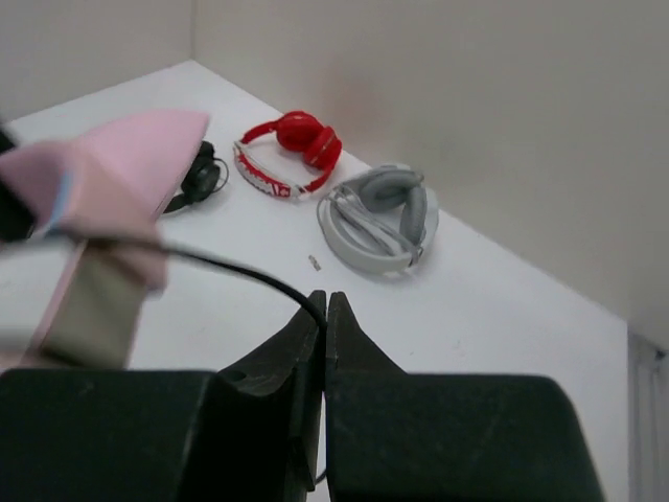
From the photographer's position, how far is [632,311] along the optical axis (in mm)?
781

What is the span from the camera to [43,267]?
1.712 feet

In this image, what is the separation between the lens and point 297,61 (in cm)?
82.2

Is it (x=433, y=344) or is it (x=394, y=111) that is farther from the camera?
(x=394, y=111)

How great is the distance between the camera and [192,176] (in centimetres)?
62.8

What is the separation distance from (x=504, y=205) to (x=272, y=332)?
50.3 cm

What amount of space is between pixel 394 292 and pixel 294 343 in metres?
0.587

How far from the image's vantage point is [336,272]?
26.07 inches

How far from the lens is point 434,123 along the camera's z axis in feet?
2.492

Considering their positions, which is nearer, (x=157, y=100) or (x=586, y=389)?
(x=586, y=389)

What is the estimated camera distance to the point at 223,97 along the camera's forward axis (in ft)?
2.896

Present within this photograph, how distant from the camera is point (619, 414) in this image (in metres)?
0.645

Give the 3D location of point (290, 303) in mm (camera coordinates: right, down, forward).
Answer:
(-78, 81, 599)

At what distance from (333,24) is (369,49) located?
3.17 inches

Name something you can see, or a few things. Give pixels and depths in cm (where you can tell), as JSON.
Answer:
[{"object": "headband", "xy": [99, 173], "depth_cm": 10.4}, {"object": "thin black cable", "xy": [235, 269]}]

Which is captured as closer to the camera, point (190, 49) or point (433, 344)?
point (433, 344)

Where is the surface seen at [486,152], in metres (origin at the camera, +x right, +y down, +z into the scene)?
(0.260, -0.174, 0.743)

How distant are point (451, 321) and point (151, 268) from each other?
24.20 inches
